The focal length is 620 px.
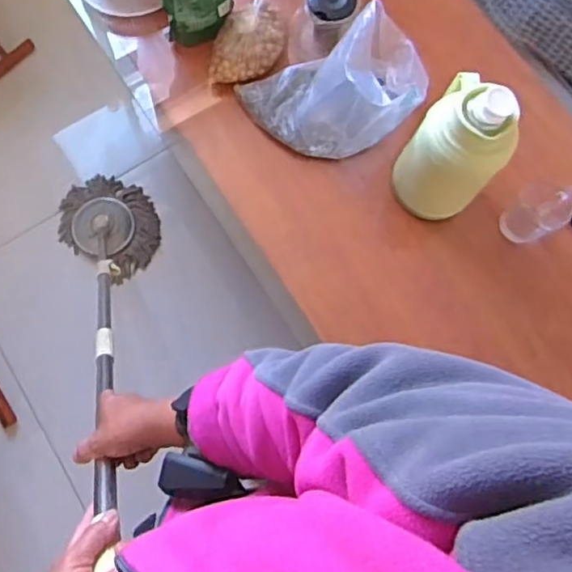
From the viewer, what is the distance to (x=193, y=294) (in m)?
1.481

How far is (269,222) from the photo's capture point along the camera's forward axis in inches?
41.65

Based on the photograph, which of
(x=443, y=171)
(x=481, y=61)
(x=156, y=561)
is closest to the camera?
(x=156, y=561)

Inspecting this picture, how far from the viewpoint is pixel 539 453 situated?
0.784 ft

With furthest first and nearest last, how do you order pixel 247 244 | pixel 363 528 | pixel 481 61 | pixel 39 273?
pixel 39 273
pixel 481 61
pixel 247 244
pixel 363 528

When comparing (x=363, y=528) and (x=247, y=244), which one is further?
(x=247, y=244)

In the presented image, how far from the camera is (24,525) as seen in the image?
4.296ft

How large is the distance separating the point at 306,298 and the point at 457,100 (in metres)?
0.390

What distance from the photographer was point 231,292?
1470 mm

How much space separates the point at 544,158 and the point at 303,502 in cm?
95.1

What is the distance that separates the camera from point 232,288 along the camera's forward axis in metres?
1.469

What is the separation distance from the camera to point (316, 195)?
107.8 cm

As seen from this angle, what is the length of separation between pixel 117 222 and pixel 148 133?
0.873 ft

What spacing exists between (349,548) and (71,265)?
132.0 cm

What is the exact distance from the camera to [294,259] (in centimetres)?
105.9

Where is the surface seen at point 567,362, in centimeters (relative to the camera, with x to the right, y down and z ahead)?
(43.7, 11.8, 104.7)

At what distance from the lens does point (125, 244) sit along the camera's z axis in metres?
1.470

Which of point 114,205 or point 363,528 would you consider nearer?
point 363,528

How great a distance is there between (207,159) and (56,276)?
610mm

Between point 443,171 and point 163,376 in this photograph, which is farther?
point 163,376

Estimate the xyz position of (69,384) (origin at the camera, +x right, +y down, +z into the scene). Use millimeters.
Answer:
(-494, 223, 1386)

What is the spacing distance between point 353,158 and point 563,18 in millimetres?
690

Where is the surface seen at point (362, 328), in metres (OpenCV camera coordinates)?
(0.123, 0.067, 1.054)
